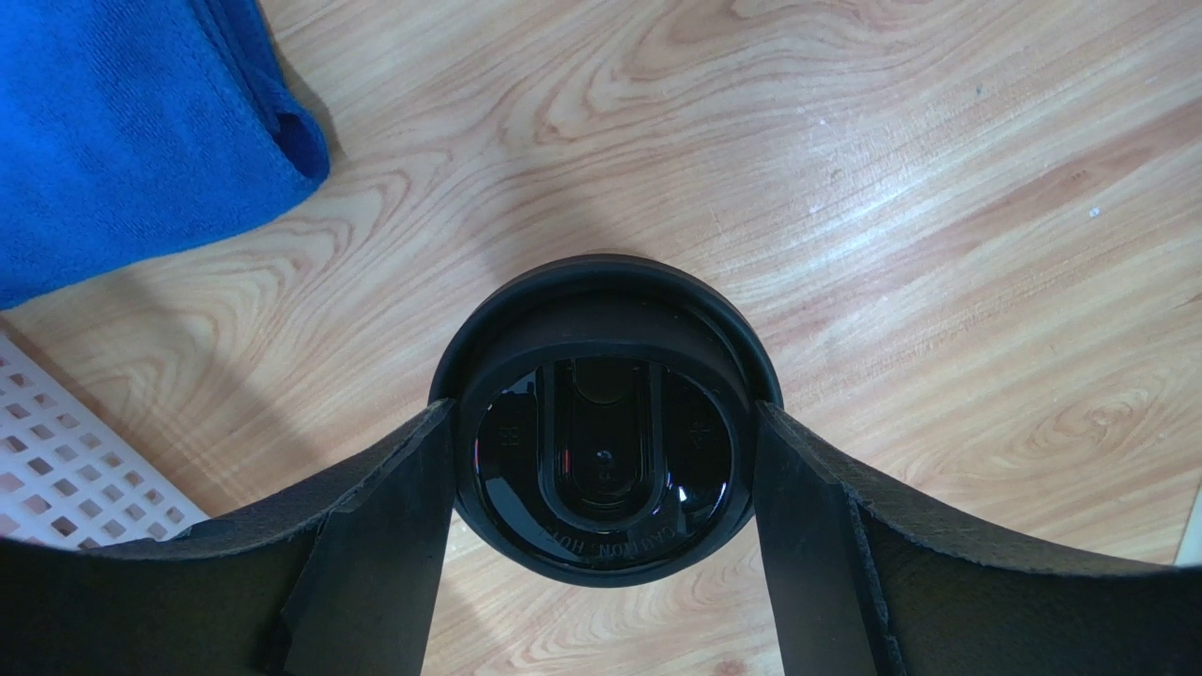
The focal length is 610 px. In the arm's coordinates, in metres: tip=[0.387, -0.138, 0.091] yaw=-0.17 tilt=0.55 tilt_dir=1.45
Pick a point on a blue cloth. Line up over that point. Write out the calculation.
Blue cloth: pixel (164, 144)
Where the gripper would land: (606, 421)
Error right in the picture ≈ -0.140 m
Error up in the picture ≈ 0.063 m
Picture right, in the arm's axes = (cos(yaw), sin(yaw)) = (cos(-0.17), sin(-0.17)) = (0.986, -0.169)
Picture up, in the arm's axes = (-sin(yaw), cos(yaw)) = (0.169, 0.986)
Move = error right · picture right + error up · picture up = -0.140 · (0.986, -0.169) + 0.063 · (0.169, 0.986) = (-0.127, 0.086) m
Goal = tip + move = (0.387, -0.138) + (-0.127, 0.086) = (0.260, -0.052) m
Length of the move = √((-0.127)² + 0.086²) = 0.153 m
Lined up already (within 0.02 m)? 0.153 ≥ 0.02, so no
